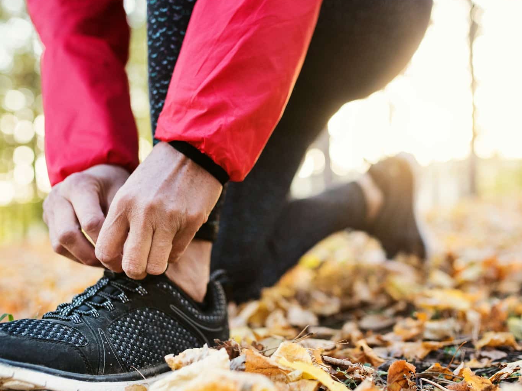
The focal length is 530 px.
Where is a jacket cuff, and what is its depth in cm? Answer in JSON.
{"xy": [201, 160], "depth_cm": 55.3}
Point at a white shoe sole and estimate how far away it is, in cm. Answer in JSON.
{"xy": [38, 380], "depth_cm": 50.5}
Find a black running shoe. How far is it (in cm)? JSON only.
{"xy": [95, 339], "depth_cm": 55.9}
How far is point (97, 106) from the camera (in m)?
0.697
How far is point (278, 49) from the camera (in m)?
0.585
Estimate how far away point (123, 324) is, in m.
0.588
